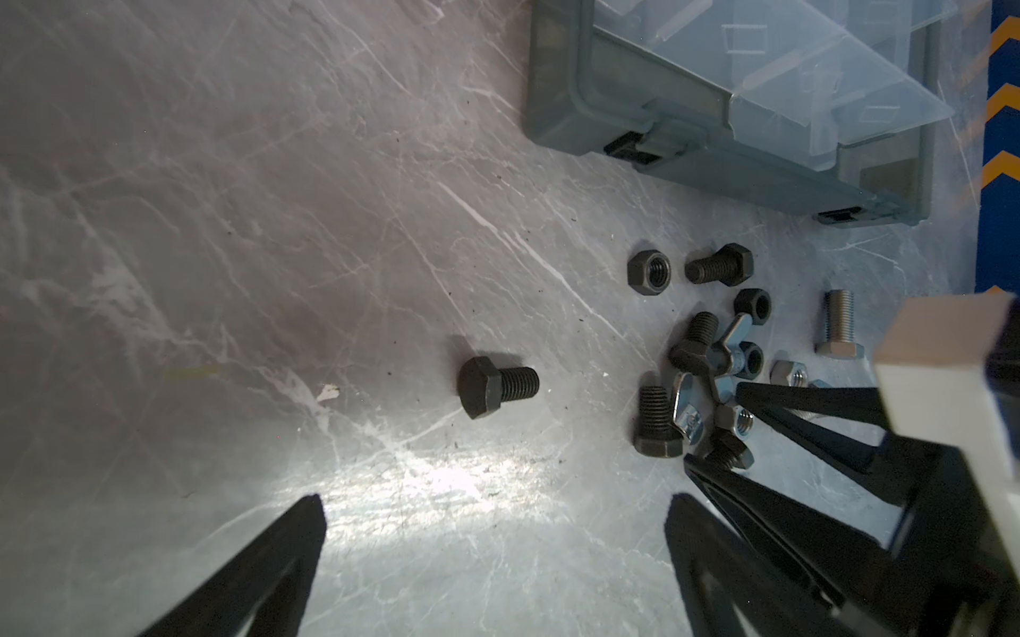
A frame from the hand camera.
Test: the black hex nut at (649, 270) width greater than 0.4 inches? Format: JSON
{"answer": true}
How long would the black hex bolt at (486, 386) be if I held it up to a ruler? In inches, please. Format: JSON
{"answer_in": 1.3}
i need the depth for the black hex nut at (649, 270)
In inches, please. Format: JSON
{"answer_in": 7.8}
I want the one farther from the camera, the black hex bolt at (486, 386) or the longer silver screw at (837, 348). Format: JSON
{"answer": "longer silver screw"}
